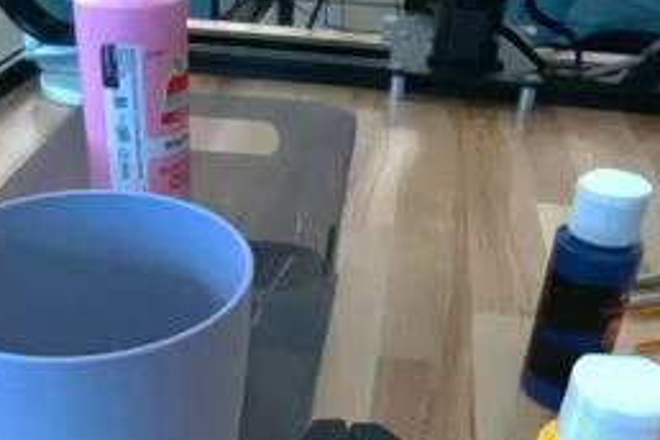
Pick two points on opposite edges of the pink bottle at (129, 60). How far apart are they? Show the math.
Physical size ≈ 4.6 cm
Endpoints: (81, 62), (186, 58)
Apparent size = √((186 − 81)² + (62 − 58)²) = 105 px
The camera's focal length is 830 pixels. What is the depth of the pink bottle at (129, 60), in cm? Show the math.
Distance = focal length × physical size / apparent size = 830 × 4.6 / 105 = 36.4 cm
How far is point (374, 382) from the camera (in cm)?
36.8
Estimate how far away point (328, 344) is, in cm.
39.1
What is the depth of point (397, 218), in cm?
51.0
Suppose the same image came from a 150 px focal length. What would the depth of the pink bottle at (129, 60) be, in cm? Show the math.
Distance = focal length × physical size / apparent size = 150 × 4.6 / 105 = 6.6 cm
